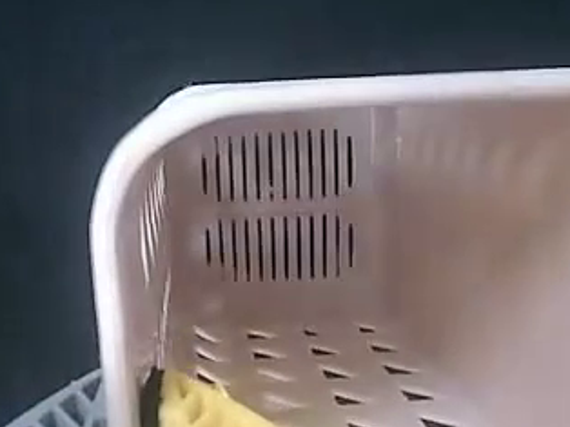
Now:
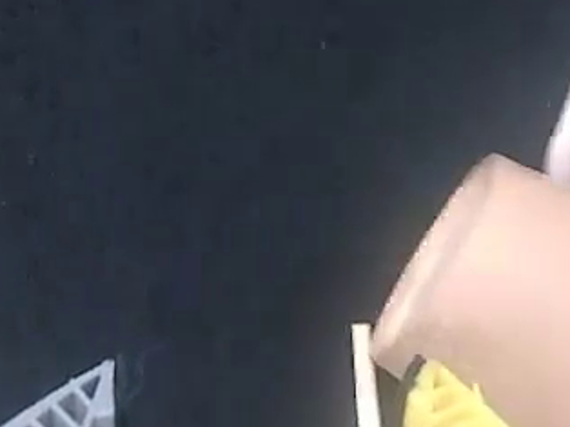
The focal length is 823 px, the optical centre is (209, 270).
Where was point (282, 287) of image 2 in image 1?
out of view
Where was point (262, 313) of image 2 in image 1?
out of view
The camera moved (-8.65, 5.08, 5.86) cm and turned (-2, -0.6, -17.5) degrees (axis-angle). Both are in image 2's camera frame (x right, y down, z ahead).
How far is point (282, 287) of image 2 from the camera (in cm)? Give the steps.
Same point in image 1: out of view, so can't triangulate
Depth by eye ≈ 20.8 cm
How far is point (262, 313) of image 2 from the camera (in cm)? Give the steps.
Same point in image 1: out of view, so can't triangulate
Depth by eye ≈ 20.7 cm
